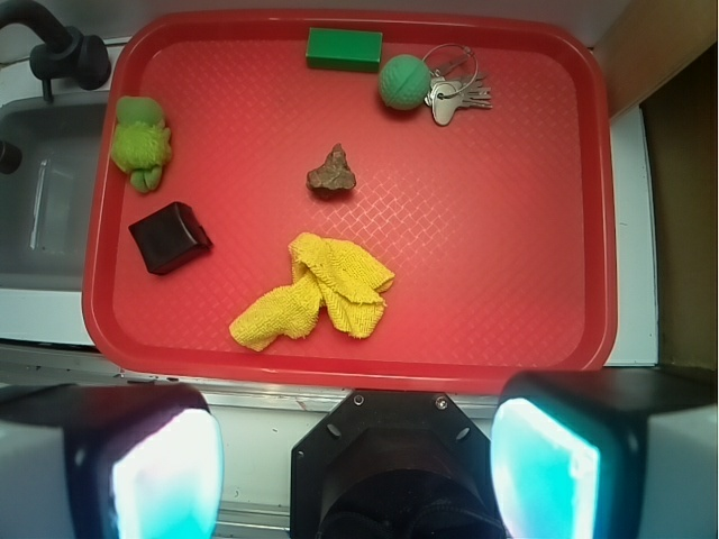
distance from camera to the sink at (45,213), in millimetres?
Around 307 mm.
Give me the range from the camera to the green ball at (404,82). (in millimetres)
About 280 mm from the camera.
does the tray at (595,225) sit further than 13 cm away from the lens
Yes.
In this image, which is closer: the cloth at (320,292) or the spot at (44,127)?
Should be the cloth at (320,292).
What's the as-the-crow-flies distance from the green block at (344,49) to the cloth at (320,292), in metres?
approx 0.201 m
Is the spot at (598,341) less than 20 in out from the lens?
Yes.
